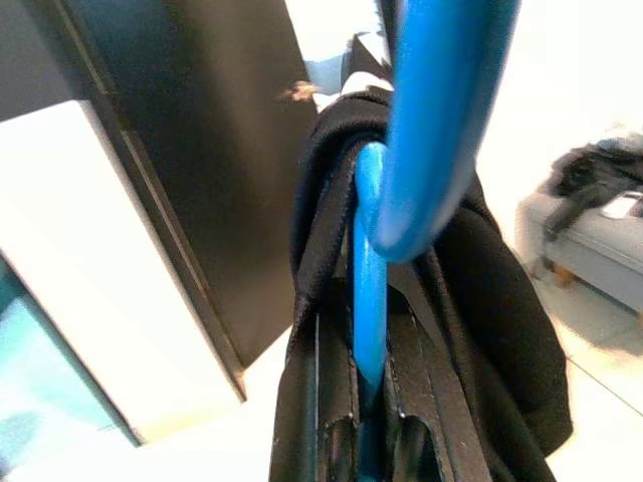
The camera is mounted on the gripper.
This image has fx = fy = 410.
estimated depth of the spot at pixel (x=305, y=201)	10.1 cm.
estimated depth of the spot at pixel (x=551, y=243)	113.9 cm.
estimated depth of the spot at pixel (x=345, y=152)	8.9 cm.
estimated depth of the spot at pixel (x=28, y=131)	87.9 cm.
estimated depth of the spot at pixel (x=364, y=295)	7.0 cm.
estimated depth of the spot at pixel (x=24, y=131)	87.7 cm.
